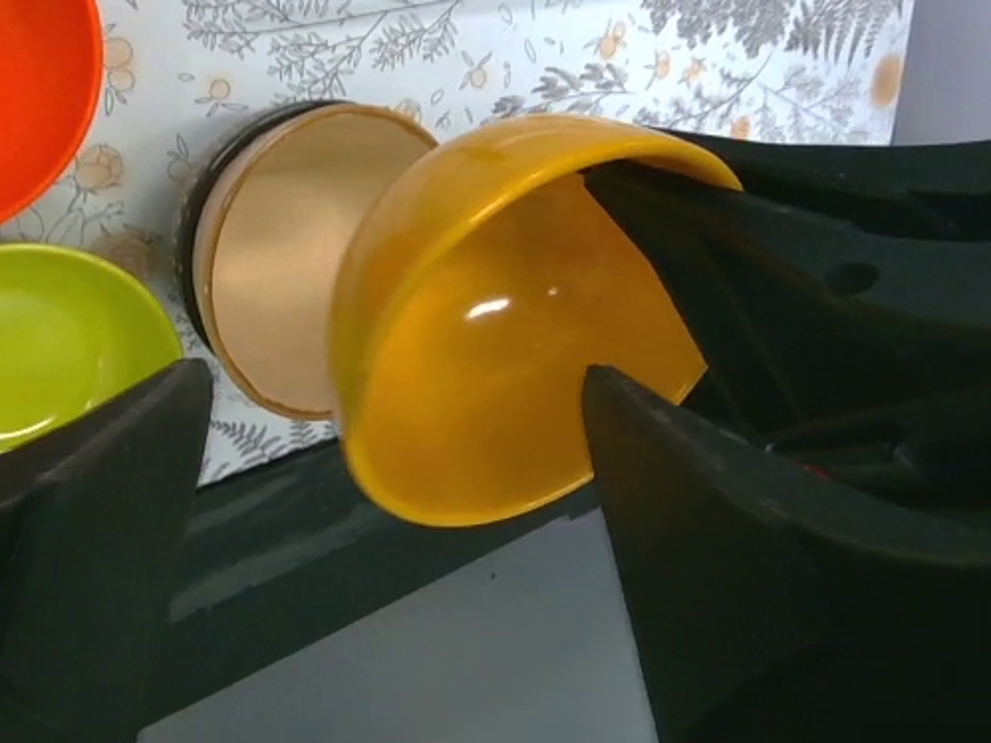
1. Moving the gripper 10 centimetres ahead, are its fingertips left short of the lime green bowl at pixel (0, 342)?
No
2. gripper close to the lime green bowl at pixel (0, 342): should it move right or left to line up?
left
